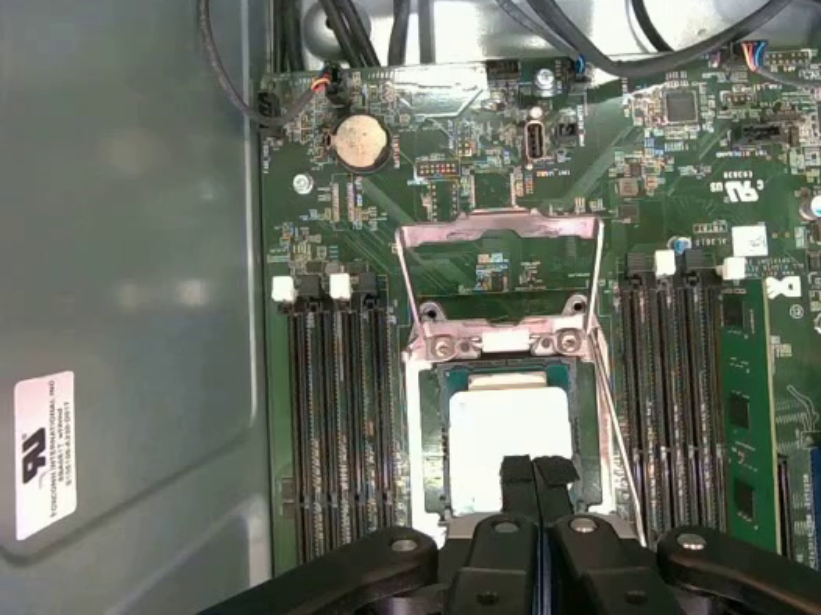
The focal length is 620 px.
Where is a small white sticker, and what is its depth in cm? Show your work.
Position in the image: (42, 400)
Edges: (42, 377), (46, 527)
Apparent size = √((46 − 42)² + (527 − 377)²) = 150 px
Real size ≈ 3.0 cm
Distance = focal length × real size ÷ apparent size = 620 × 3.0 ÷ 150 = 12.4 cm
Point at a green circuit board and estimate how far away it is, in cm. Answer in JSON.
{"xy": [703, 161], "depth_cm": 23.6}
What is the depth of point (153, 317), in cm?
16.5
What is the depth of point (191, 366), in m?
0.183
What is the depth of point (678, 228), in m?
0.235
